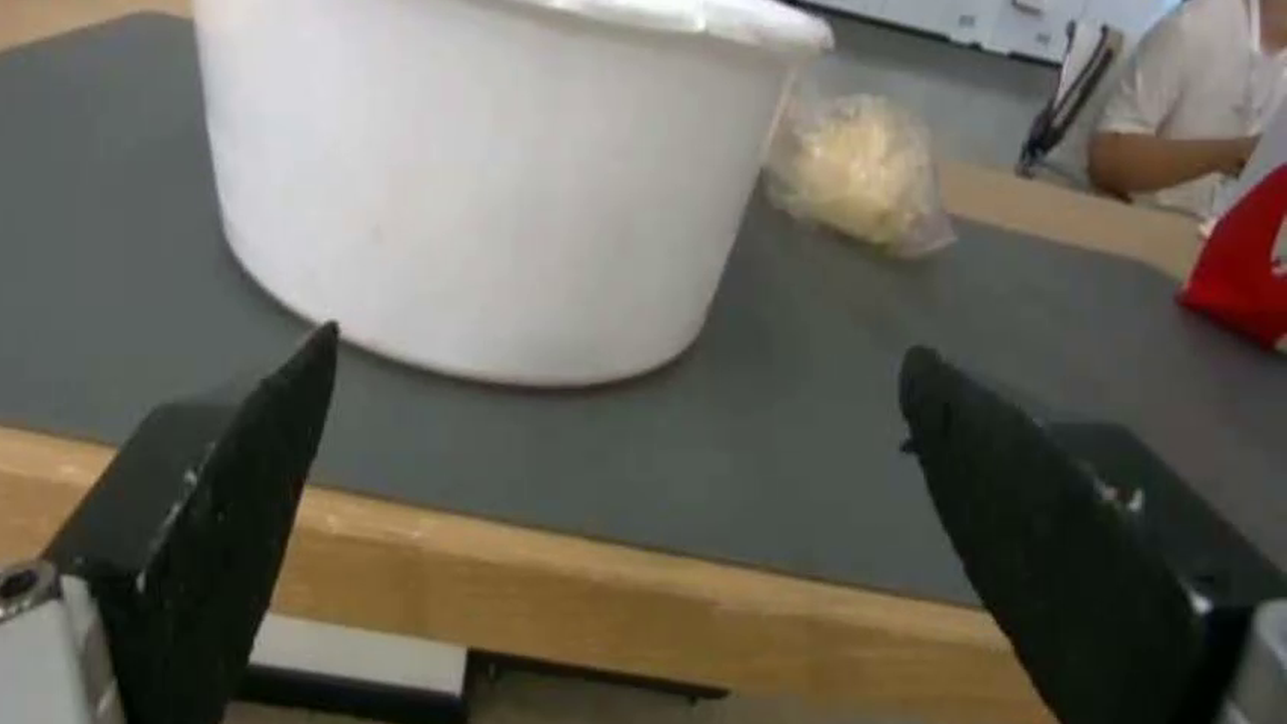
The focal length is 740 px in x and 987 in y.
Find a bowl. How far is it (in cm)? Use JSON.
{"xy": [470, 140], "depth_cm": 18.3}
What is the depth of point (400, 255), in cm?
20.0
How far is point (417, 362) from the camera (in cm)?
21.7
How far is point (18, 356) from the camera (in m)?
0.19
